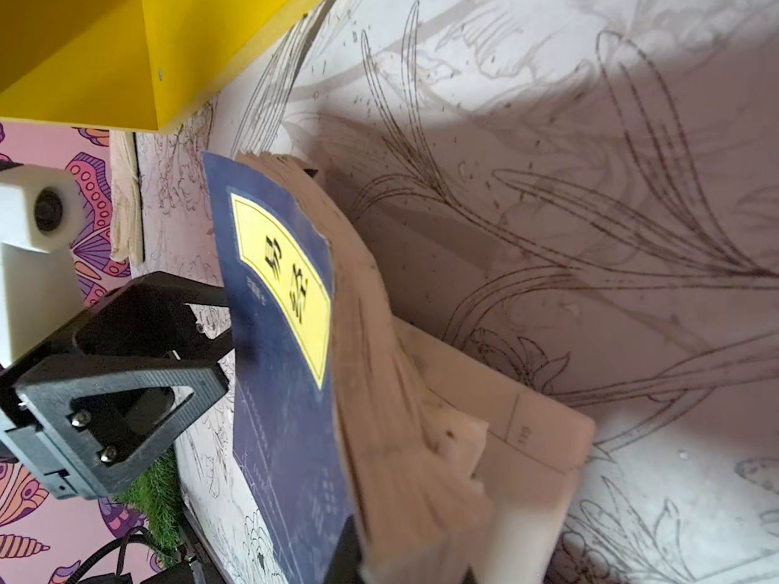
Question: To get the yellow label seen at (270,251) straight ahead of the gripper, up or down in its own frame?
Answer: up

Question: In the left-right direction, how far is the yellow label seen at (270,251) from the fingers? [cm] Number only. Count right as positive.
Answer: -4.4

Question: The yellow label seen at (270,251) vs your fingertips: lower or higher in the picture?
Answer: higher

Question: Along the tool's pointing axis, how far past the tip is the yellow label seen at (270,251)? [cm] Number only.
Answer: 8.6

